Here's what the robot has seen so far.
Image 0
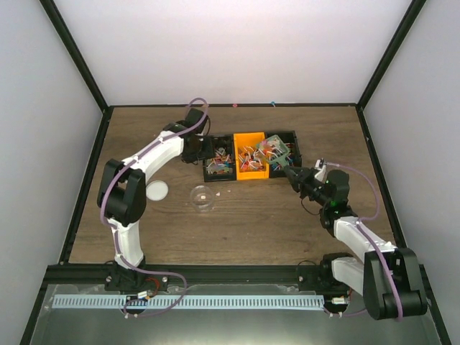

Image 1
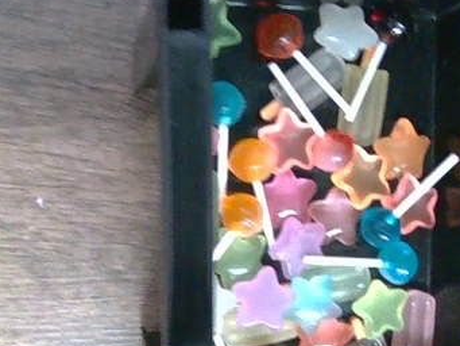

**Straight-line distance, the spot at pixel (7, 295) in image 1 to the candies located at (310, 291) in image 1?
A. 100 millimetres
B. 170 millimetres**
A

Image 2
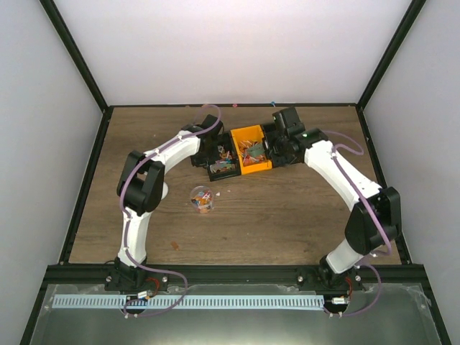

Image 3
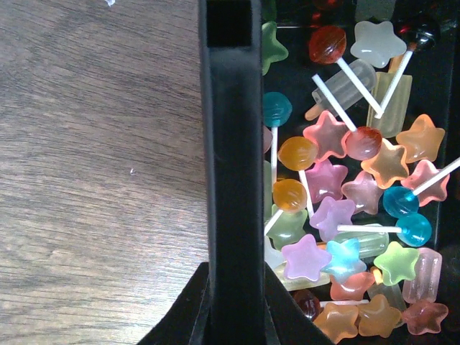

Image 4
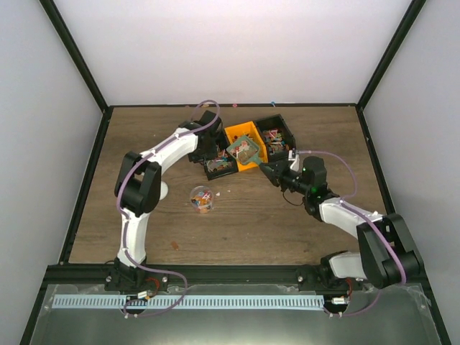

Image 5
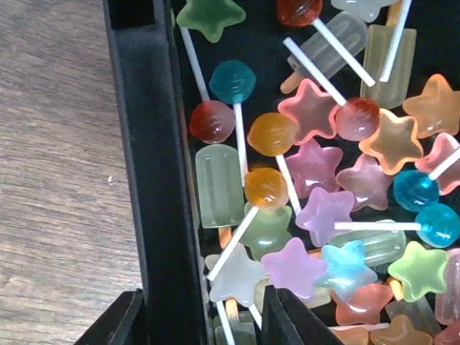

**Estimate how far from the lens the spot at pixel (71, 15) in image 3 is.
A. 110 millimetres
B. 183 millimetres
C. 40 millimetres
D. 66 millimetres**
A

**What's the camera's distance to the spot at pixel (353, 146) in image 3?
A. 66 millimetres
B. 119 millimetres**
B

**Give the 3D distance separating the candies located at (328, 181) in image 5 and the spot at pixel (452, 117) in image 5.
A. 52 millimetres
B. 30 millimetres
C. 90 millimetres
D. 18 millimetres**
A

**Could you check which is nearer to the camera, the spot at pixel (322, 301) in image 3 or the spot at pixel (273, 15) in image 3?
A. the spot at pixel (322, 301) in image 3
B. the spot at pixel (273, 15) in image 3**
B

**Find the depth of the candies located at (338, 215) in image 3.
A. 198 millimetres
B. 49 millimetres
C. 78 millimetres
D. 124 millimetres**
D

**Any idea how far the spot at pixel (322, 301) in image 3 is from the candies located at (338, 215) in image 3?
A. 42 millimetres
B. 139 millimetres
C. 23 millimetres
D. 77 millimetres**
A

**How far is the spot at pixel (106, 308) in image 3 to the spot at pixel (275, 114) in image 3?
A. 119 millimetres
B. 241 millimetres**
A

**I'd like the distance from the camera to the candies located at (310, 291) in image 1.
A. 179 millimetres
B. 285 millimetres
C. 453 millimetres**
A

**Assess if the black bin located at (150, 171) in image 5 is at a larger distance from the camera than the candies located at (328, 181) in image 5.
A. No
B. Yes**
A

